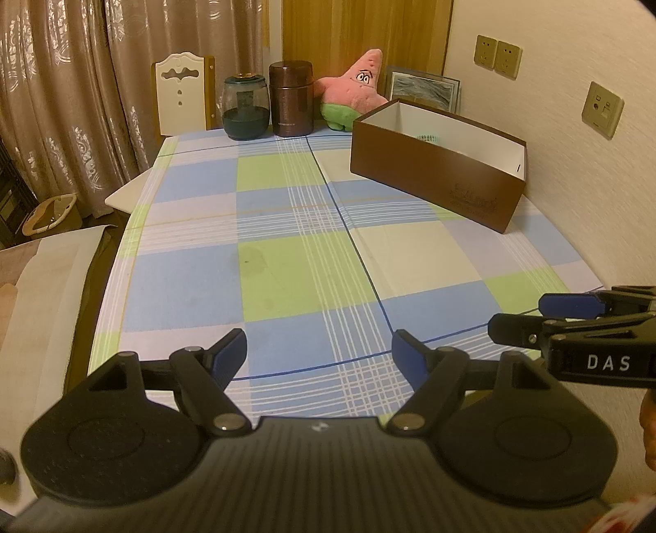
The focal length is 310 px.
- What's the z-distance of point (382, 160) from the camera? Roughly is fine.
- ~56 centimetres
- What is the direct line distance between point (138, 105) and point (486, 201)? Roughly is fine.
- ~167 centimetres
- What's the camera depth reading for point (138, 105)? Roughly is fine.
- ~129 centimetres
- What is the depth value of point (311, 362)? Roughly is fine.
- ~33 centimetres
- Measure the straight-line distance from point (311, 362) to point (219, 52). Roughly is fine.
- ~158 centimetres
